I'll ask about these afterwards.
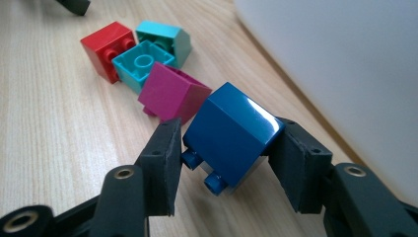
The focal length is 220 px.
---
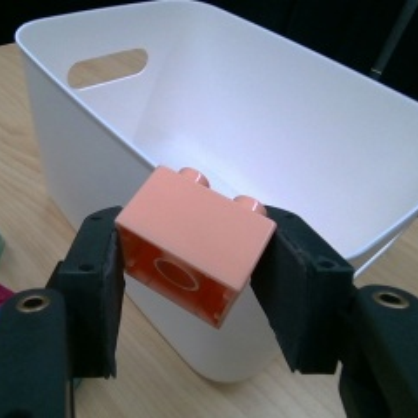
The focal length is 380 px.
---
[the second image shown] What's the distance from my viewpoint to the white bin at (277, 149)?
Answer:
Approximately 32.7 cm
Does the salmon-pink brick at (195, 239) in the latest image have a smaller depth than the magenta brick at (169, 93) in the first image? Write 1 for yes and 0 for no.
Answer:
1
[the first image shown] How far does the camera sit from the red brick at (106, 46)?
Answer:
Approximately 14.6 cm
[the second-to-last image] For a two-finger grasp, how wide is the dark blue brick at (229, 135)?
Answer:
Approximately 3.1 cm
